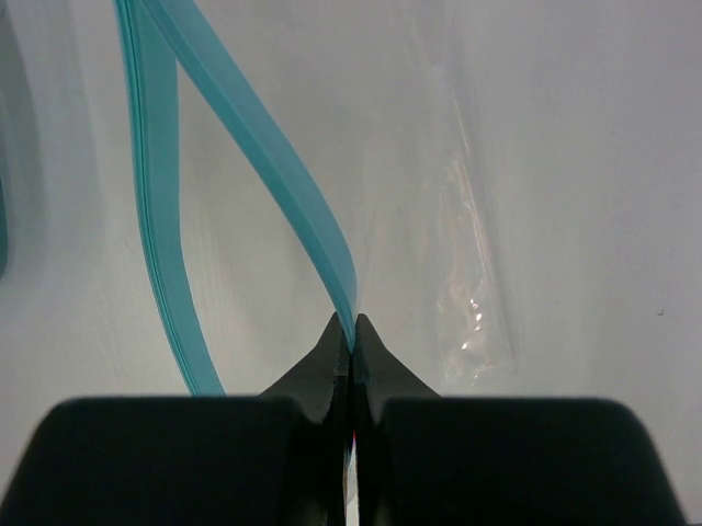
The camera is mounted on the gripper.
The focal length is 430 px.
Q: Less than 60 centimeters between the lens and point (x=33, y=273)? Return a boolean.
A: true
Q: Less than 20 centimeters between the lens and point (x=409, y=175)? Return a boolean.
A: false
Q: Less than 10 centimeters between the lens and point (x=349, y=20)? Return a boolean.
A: false
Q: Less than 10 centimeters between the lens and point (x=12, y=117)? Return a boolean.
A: false
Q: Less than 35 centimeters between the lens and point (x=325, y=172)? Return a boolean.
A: true
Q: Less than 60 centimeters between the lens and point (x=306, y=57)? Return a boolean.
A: true
